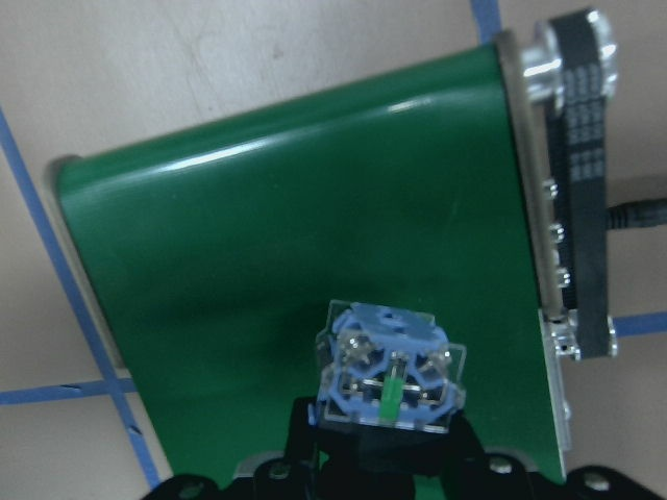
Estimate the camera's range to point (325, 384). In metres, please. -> 0.130 m
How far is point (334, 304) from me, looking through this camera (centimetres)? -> 15.8 cm
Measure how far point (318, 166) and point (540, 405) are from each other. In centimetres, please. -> 10.5 cm
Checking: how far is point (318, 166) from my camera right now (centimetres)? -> 14.5 cm
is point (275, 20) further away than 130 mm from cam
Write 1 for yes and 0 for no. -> 1
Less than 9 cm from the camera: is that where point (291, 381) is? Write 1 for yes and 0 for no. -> 0
